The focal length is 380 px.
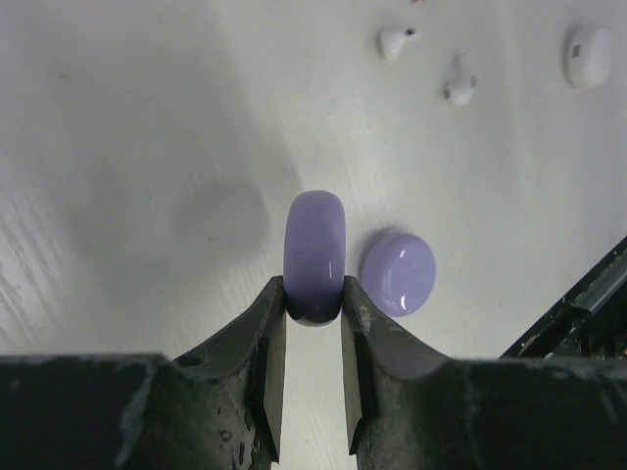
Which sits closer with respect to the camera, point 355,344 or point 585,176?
point 355,344

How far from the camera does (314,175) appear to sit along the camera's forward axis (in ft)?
0.642

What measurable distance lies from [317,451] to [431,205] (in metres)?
0.164

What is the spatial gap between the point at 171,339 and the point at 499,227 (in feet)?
0.791

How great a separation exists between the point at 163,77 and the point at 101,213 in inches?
2.33

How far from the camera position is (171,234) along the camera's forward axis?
0.161m

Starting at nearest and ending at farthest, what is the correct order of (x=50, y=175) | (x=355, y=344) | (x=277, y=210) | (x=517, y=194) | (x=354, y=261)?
(x=355, y=344)
(x=50, y=175)
(x=277, y=210)
(x=354, y=261)
(x=517, y=194)

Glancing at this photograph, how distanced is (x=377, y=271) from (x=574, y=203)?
0.253 meters

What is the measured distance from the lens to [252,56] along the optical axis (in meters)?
0.171

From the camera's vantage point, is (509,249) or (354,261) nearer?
(354,261)

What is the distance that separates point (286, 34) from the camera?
0.178 metres

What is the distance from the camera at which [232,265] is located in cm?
17.8

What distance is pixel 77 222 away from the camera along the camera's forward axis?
0.142 meters

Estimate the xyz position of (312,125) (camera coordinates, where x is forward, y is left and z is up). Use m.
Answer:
(0.191, 0.004, 0.054)

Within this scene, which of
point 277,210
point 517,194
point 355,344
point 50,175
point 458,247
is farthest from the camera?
point 517,194

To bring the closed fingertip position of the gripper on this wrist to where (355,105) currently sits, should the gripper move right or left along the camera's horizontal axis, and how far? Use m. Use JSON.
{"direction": "right", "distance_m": 0.021}

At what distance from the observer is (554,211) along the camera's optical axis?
33.1cm

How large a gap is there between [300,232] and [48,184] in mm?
94

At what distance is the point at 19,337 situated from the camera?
0.137m

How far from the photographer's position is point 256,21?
170mm

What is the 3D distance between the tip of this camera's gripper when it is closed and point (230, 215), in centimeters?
5.3

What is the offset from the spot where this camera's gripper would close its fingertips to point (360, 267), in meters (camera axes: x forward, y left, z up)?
(0.069, -0.025, 0.000)

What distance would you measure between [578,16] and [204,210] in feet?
1.137

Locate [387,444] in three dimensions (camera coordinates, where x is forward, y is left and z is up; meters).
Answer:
(0.063, -0.011, -0.035)

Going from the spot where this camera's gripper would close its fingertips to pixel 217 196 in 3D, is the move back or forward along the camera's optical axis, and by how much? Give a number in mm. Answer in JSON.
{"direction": "forward", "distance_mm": 21}

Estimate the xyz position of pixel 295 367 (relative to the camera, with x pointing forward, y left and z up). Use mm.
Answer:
(204, 13, -71)

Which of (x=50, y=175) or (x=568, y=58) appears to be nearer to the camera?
(x=50, y=175)
